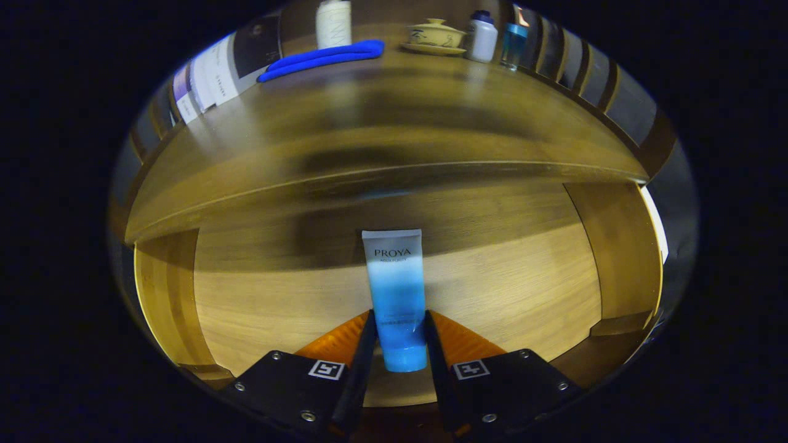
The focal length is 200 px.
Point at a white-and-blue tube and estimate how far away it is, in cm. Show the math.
Location: (395, 290)
Edge pixels: (372, 302), (425, 299)
Size in the image = √((425 − 372)² + (302 − 299)²) = 53 px
Physical size ≈ 3.7 cm
Depth = focal length × physical size / size in the image = 200 × 3.7 / 53 = 14.0 cm
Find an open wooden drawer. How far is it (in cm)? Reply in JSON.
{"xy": [511, 290], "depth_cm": 15.0}
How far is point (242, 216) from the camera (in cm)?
17.1
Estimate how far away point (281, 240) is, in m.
0.162
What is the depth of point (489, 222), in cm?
17.0
